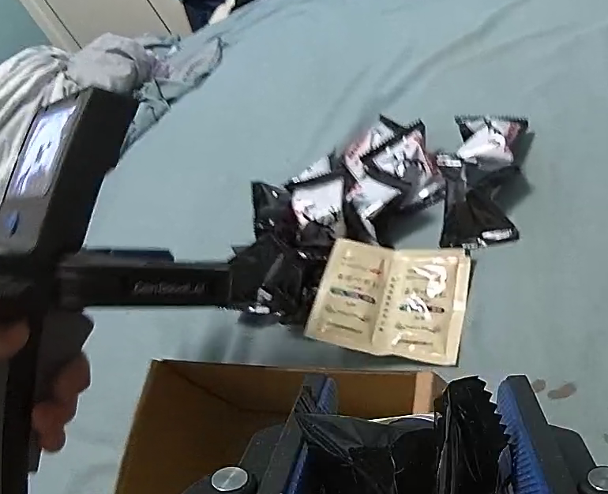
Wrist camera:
In this image, the depth of the spot at 422,431 is roughly 4 inches.
Comparing how far the spot at 360,69 and the spot at 204,402 are from the camera, the nearer is the spot at 204,402.
Relative to the camera, the spot at 264,71 sits at a depth of 27 inches.
Looking at the spot at 381,465 and the spot at 285,265, the camera sits closer to the spot at 381,465.
